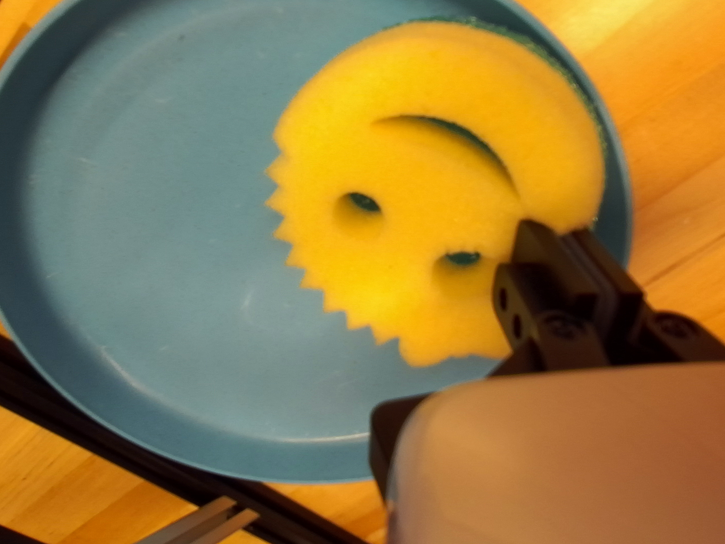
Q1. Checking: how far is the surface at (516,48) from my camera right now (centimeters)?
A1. 12.8 cm

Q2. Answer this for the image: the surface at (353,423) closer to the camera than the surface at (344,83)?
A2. Nope

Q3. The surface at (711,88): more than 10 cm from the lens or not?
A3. Yep

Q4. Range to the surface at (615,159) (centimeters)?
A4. 18.4 cm

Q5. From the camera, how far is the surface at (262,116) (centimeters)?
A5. 19.1 cm

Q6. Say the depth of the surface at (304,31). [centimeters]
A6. 17.6 cm

